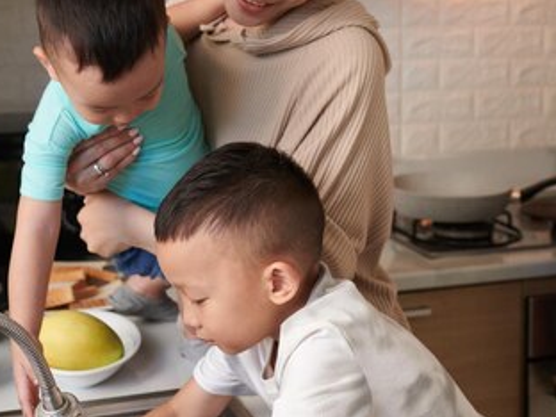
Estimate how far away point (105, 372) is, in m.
1.726
